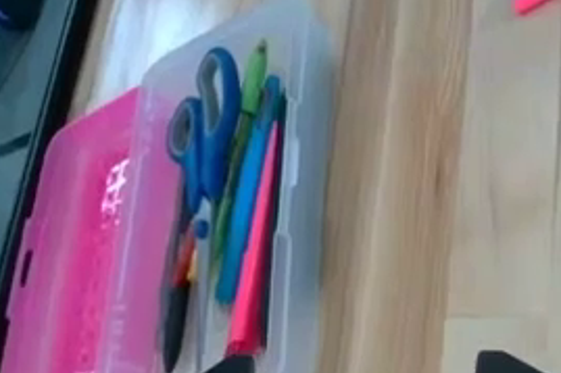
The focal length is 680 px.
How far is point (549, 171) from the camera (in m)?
0.265
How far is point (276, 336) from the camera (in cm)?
29.0
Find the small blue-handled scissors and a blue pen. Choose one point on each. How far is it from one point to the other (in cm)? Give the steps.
Small blue-handled scissors: pixel (203, 126), depth ≈ 38.6 cm
Blue pen: pixel (272, 92), depth ≈ 37.0 cm
Offset across the image ≈ 4.3 cm
Depth offset = 38.6 − 37.0 = 1.6 cm
Distance = √(offset across the image² + depth offset²) = √(4.3² + 1.6²) = 4.6 cm
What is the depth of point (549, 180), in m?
0.263
